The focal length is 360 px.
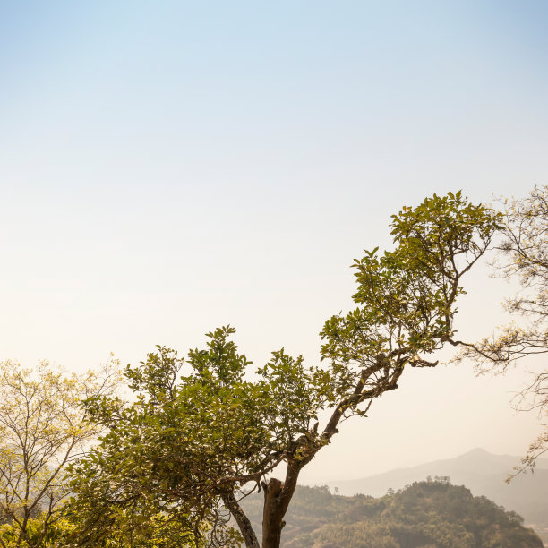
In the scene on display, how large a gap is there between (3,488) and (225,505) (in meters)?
11.7

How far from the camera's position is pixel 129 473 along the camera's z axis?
5840mm

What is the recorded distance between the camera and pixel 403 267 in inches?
314

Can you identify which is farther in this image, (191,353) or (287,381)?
(191,353)

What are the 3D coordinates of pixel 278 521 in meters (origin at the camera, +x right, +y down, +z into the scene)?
(0.11, 5.45, 7.88)

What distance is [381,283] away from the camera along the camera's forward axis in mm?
7914

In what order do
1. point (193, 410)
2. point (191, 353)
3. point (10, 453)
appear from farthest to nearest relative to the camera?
point (10, 453) > point (191, 353) > point (193, 410)

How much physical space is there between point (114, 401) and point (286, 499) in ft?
15.7

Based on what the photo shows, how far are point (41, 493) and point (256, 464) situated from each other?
12839 millimetres

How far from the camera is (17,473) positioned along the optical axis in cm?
1525

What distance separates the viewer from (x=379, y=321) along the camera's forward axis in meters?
7.89

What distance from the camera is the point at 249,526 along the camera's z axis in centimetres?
870

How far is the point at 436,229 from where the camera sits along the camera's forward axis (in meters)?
7.54

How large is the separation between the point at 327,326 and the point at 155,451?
426 cm

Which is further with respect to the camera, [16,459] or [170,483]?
[16,459]

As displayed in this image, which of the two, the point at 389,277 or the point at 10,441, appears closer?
the point at 389,277

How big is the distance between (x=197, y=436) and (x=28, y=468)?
45.6 feet

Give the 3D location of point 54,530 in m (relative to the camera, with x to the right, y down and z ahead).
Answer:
(-7.02, 8.19, 11.44)

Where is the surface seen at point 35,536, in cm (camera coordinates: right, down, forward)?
(-759, 836, 1140)

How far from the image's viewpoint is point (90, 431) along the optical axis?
1546 cm

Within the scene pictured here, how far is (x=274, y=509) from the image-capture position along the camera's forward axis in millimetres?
7777

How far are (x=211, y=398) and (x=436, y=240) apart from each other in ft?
18.4

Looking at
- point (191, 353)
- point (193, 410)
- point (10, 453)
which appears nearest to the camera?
point (193, 410)
